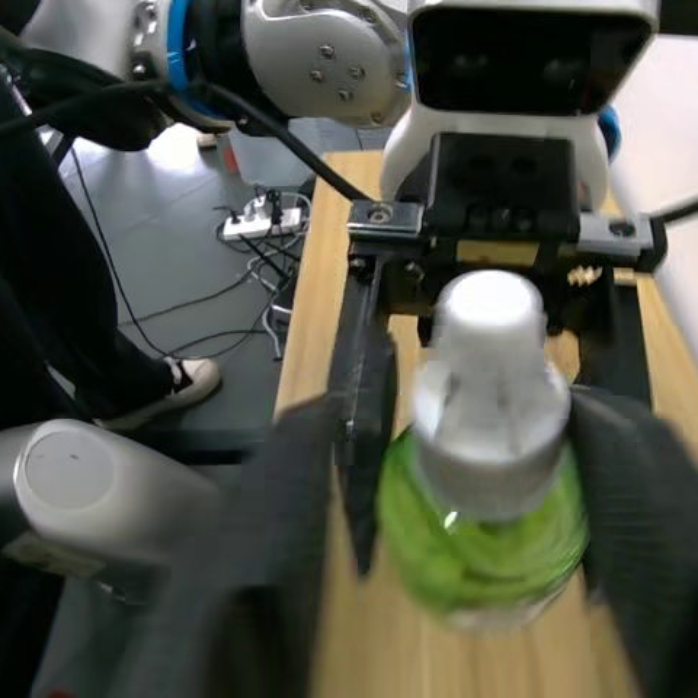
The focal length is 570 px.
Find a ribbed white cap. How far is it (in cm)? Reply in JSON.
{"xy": [489, 410], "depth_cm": 9.0}
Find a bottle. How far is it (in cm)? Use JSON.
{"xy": [480, 493], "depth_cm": 9.5}
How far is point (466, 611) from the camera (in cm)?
10.3
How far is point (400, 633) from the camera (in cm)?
28.4
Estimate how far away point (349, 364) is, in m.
0.130
